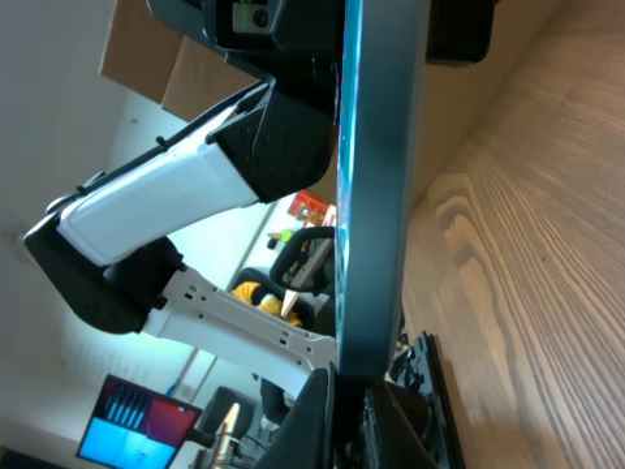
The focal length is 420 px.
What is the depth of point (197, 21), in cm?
21.8
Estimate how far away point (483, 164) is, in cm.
74.1
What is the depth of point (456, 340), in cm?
57.0
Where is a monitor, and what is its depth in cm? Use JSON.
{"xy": [139, 424], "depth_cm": 145.3}
